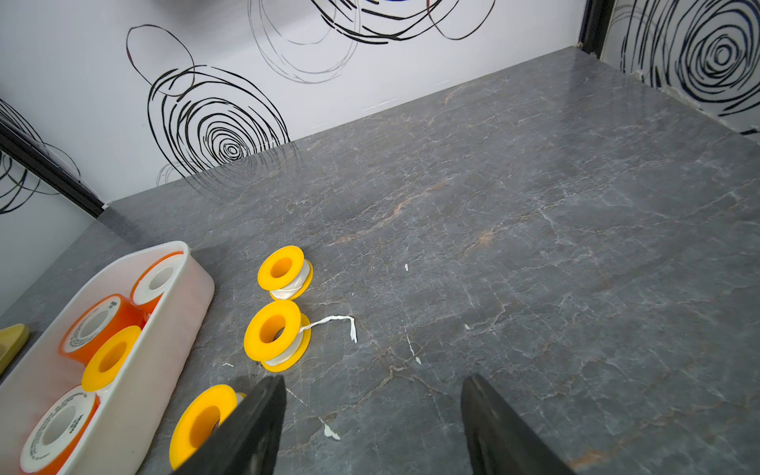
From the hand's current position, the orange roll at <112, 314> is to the left.
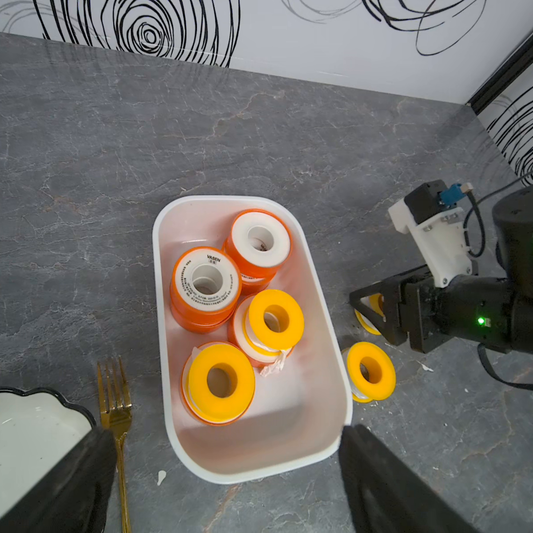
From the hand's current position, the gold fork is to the left.
